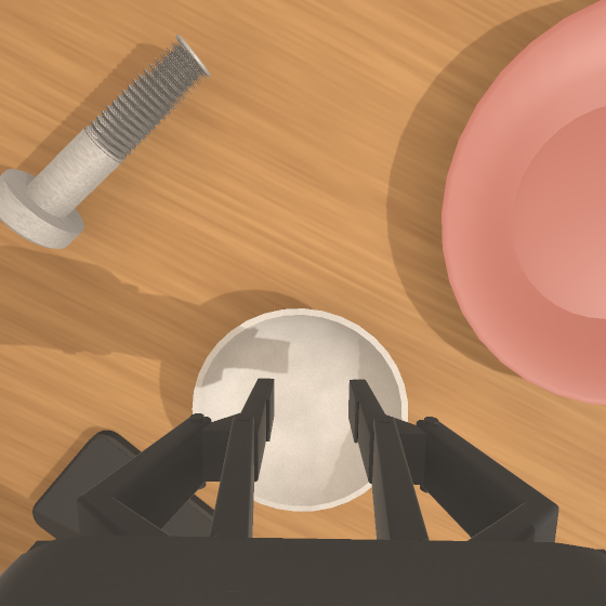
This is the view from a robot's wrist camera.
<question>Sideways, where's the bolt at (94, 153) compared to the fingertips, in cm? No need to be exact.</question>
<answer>left 9</answer>
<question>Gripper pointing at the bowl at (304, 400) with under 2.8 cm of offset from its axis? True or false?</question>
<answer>True.</answer>
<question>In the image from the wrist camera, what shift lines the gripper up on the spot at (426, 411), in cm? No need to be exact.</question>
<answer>right 6, then down 2</answer>
